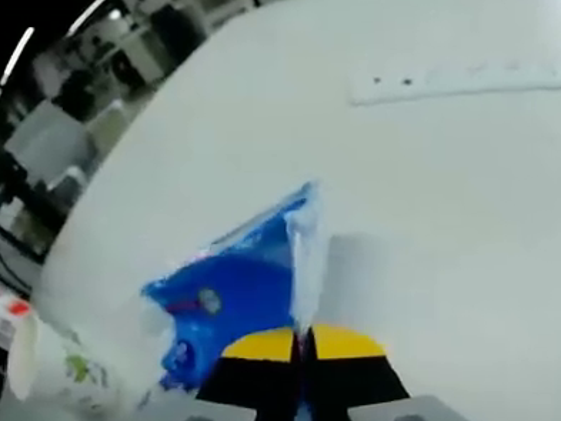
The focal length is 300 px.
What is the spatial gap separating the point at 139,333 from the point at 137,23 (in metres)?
3.768

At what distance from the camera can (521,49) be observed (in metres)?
0.223

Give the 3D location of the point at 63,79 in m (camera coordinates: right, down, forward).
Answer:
(-2.959, -1.699, 3.038)

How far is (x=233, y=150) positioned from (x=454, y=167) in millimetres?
218

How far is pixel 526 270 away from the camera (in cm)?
12.8

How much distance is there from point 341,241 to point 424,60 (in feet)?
0.763

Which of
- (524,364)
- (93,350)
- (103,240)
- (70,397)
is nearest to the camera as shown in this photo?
(524,364)

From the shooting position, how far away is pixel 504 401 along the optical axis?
0.096m

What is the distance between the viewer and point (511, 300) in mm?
124

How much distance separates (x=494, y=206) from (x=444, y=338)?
9.1 centimetres

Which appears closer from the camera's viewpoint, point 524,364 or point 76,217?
point 524,364

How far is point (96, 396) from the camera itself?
0.169 metres

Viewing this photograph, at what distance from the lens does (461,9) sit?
32.1 cm

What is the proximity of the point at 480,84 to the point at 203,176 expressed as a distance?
29.4 cm

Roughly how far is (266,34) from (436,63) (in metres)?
0.383

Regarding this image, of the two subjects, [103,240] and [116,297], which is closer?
[116,297]

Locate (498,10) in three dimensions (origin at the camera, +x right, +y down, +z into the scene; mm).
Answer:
(321, -290, 286)

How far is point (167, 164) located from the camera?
0.363 metres

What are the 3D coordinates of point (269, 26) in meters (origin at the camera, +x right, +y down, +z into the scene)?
(-0.028, -0.395, 0.569)

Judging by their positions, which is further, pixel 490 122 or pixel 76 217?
pixel 76 217

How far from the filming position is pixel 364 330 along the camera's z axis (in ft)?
0.513

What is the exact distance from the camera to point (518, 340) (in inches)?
4.35

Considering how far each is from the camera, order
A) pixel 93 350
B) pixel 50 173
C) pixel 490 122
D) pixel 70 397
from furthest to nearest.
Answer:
pixel 50 173 → pixel 93 350 → pixel 490 122 → pixel 70 397
